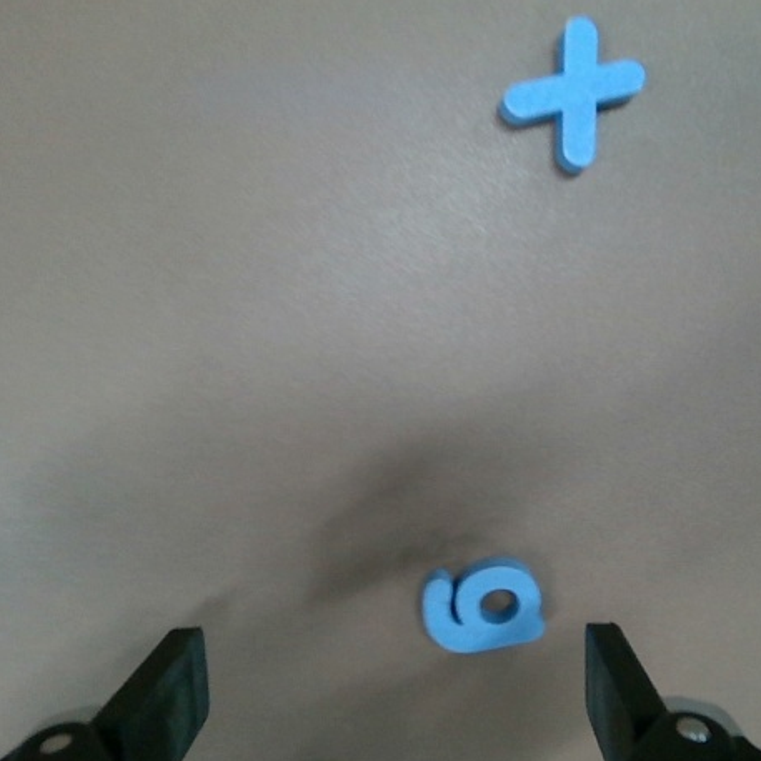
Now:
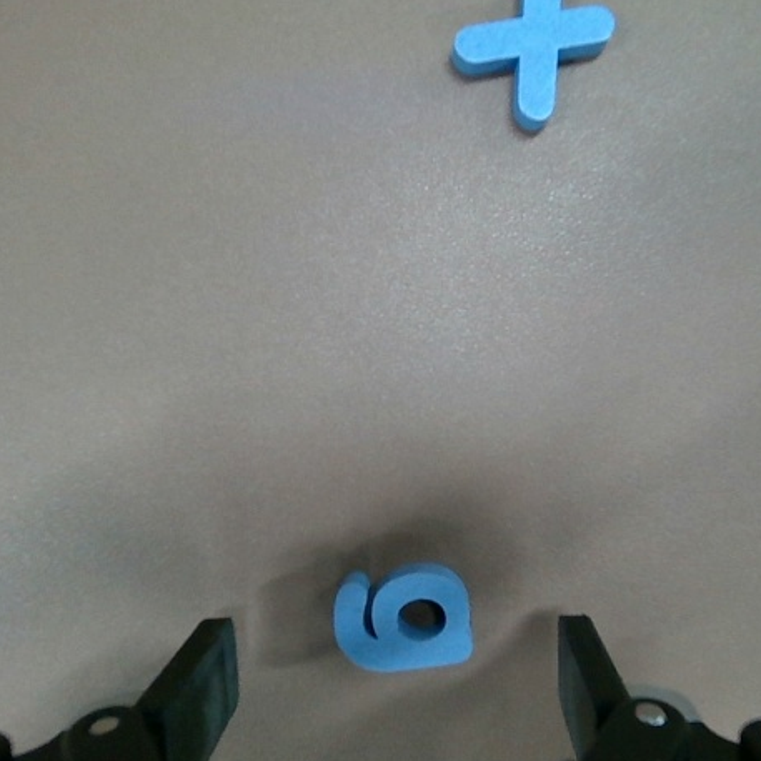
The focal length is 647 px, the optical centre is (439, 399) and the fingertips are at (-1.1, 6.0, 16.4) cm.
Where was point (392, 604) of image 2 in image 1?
[473, 596]
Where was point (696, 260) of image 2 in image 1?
[719, 281]
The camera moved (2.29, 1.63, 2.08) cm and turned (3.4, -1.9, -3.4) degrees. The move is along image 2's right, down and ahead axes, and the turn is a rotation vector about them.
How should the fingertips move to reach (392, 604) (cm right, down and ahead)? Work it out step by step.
Match in image 1: (473, 596)
Lens distortion: small
With the camera's turn undone = (473, 596) rotated by (-3.4, 1.9, 3.4) degrees = (482, 642)
Shift in x = 482 - 392 = 90 px
Pixels from centre = 482 - 439 = 43 px
Depth = (focal length · move right - pixels from centre · move ahead) / shift = (647 · 2.29 - 43 · 2.08) / 90 = (1481.63 - 89.44) / 90 = 1392.19 / 90 = 15.5 cm
Right of the camera = (x - centre x) · depth / focal length = (392 - 439) · 15.5 / 647 = -1.1 cm
Down from the camera = (y - centre y) · depth / focal length = (604 - 399) · 15.5 / 647 = 4.9 cm
Offset = (right, down, depth) - fingertips = (-1.1, 4.9, 15.5) - (-1.1, 6.0, 16.4) = (0.0, -1.1, -0.9) cm
Would closing now pinch that exact spot? maybe
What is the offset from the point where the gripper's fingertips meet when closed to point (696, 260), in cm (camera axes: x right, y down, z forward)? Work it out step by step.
Match in image 1: (719, 281)
Lens distortion: small
With the camera's turn undone = (719, 281) rotated by (-3.4, 1.9, 3.4) degrees = (748, 336)
Shift in y = 336 - 260 = 76 px
Pixels from centre = 336 - 399 = -63 px
Depth = (focal length · move down - pixels from centre · move ahead) / shift = (647 · 1.63 - (-63) · 2.08) / 76 = (1054.61 - (-131.04)) / 76 = 1185.65 / 76 = 15.6 cm
Right of the camera = (x - centre x) · depth / focal length = (696 - 439) · 15.6 / 647 = 6.2 cm
Down from the camera = (y - centre y) · depth / focal length = (260 - 399) · 15.6 / 647 = -3.4 cm
Offset = (right, down, depth) - fingertips = (6.2, -3.4, 15.6) - (-1.1, 6.0, 16.4) = (7.3, -9.4, -0.8) cm
Would closing now pinch that exact spot? no
